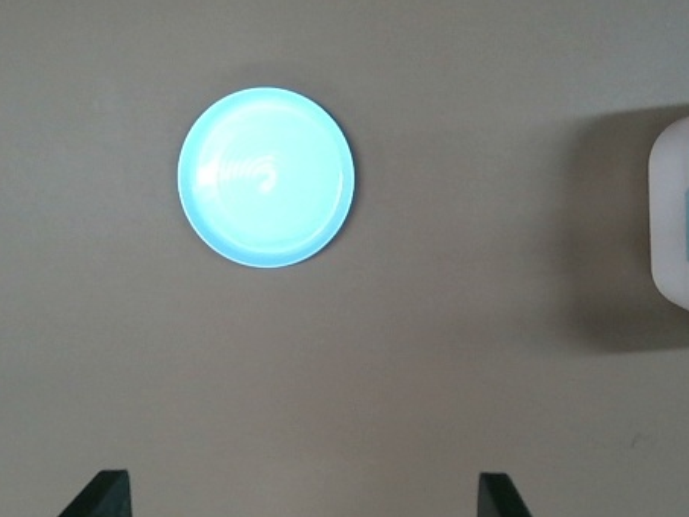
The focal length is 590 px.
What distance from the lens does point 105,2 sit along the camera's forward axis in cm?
62.3

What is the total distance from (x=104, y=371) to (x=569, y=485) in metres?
0.54

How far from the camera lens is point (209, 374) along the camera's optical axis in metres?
0.66

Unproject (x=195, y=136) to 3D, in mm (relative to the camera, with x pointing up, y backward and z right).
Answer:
(127, -619, -155)

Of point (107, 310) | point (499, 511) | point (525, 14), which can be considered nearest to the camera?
point (499, 511)

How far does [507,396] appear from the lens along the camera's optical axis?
25.53 inches

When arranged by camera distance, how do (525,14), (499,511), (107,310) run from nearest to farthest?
(499,511), (525,14), (107,310)

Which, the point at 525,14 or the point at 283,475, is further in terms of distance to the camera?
the point at 283,475

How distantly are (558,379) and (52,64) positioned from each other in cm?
64.5

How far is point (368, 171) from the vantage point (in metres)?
0.63

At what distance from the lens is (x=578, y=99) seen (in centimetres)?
61.7

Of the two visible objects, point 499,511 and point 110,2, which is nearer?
point 499,511

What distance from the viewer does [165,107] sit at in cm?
63.1

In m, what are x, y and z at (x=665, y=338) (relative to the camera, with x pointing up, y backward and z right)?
(-0.087, -0.637, 0.349)

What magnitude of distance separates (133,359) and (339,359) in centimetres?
23.4

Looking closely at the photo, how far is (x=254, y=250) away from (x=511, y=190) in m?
0.28

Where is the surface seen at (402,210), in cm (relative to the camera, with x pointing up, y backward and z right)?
(5.1, -63.3, 6.1)

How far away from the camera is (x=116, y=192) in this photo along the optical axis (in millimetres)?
641

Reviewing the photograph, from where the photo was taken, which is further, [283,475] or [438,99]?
[283,475]

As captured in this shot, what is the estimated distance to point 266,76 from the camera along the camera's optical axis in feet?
2.05

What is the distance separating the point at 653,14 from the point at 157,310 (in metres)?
0.61

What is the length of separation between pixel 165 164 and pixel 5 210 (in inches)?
7.40

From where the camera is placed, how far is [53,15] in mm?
626
